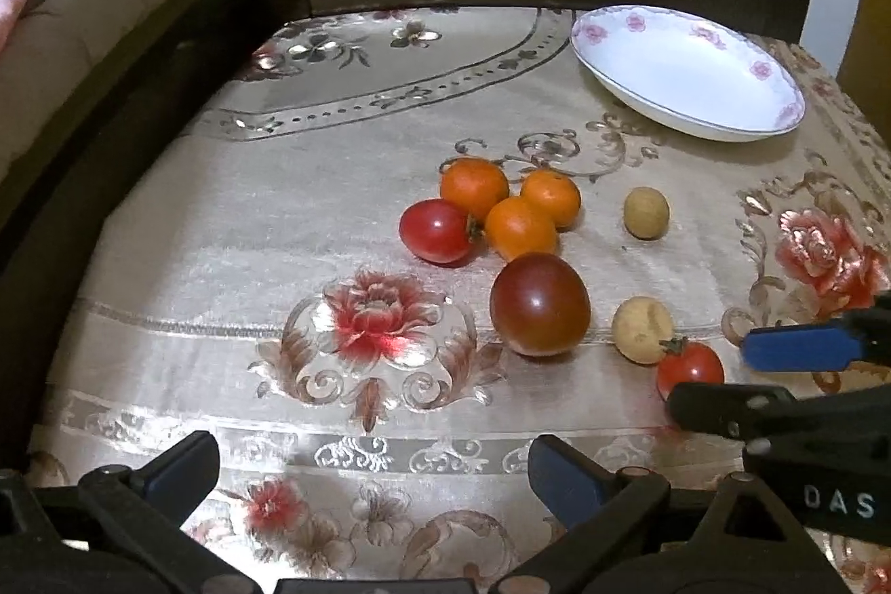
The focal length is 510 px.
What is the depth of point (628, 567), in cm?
5.7
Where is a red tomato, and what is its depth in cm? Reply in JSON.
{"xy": [436, 228], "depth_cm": 21.8}
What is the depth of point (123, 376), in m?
0.210
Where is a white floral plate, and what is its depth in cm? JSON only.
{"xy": [692, 74], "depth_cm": 29.5}
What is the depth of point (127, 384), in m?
0.208
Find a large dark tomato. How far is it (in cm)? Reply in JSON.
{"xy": [541, 313], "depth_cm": 17.7}
